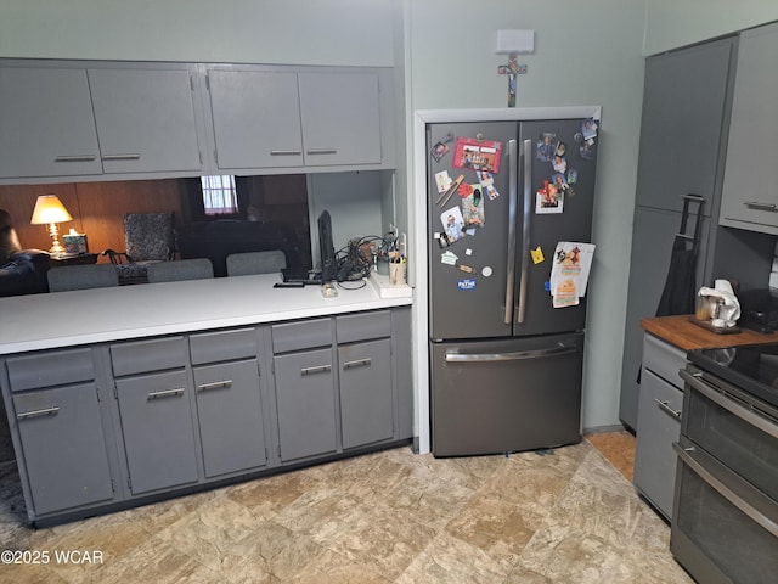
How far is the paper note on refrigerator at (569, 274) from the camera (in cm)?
283.4
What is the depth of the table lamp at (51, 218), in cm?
309.8
